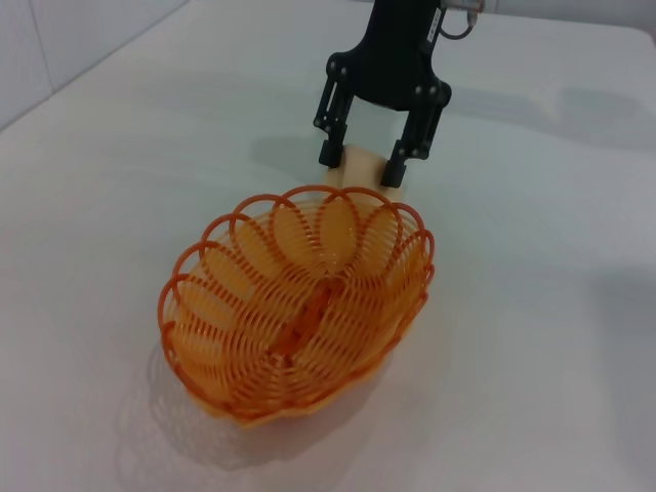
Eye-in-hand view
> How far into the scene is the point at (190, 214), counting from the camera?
The point at (190, 214) sits about 18.0 inches away.
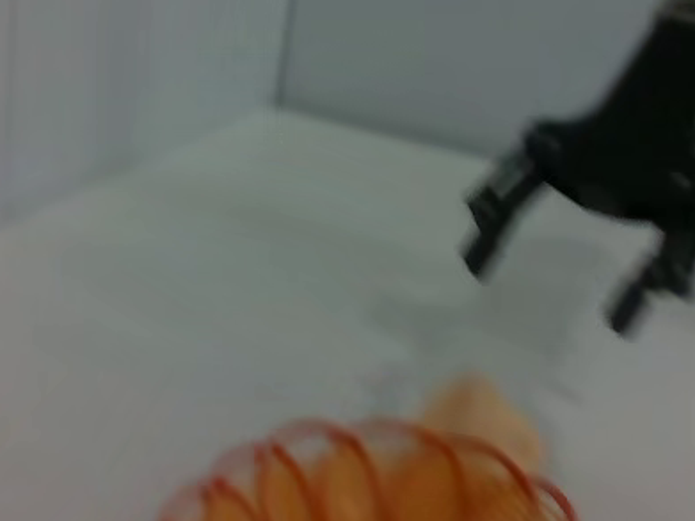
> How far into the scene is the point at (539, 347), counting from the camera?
The point at (539, 347) sits about 24.5 inches away.
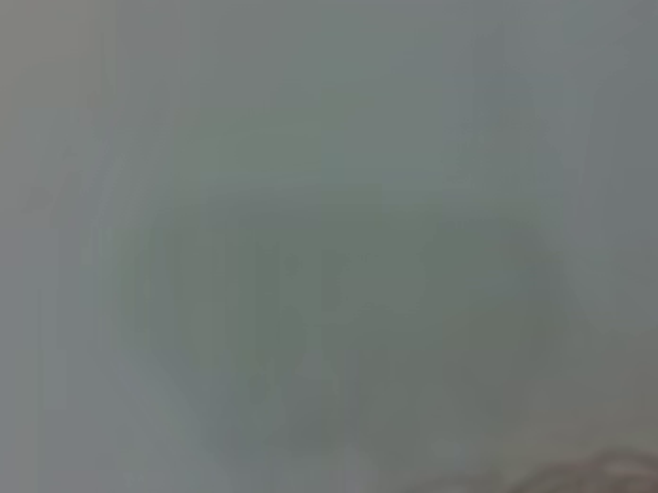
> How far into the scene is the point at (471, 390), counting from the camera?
The point at (471, 390) sits about 9.7 inches away.
